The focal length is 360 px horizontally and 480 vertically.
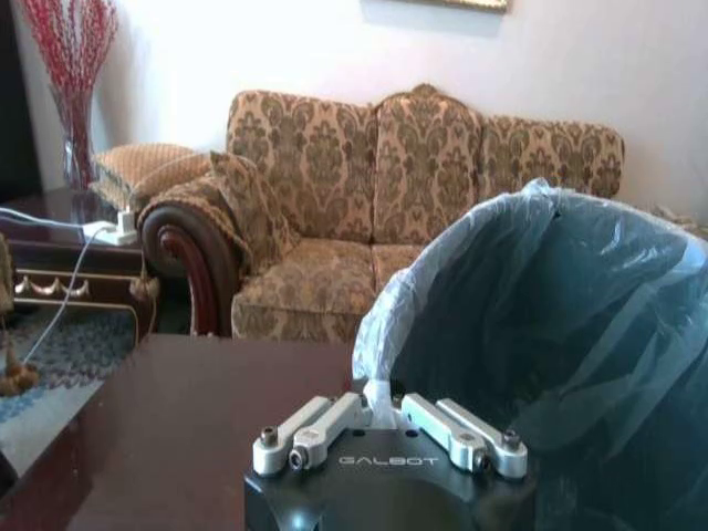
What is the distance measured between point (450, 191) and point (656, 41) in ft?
4.561

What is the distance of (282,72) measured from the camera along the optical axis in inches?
78.96

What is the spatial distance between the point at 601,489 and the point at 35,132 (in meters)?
2.768

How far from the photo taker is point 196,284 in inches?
51.01

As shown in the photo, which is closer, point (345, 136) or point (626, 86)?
point (345, 136)

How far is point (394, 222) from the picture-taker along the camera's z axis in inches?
72.36

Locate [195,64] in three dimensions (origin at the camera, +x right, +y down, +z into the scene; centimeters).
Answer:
(-90.0, -84.3, 198.4)

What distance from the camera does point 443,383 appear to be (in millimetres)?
262

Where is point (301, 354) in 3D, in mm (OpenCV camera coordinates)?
(-136, 157, 868)

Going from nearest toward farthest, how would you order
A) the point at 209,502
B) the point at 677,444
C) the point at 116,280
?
the point at 677,444 < the point at 209,502 < the point at 116,280

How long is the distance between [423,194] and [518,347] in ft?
5.270

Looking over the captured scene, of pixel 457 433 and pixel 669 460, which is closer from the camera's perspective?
pixel 457 433

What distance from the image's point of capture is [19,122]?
194.3cm

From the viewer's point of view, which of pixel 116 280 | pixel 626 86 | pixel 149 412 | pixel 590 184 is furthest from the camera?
pixel 626 86

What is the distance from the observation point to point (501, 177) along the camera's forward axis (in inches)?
72.44

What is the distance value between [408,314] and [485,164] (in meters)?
1.813

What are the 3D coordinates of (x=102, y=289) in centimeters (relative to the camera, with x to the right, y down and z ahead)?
(-100.2, 6.4, 140.2)

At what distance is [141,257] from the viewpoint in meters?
1.350

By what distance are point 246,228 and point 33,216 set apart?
1.000 m

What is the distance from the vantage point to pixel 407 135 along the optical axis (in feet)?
5.964

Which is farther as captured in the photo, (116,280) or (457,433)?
(116,280)

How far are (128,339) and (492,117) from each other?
6.860 feet

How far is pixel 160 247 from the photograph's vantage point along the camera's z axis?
1263mm
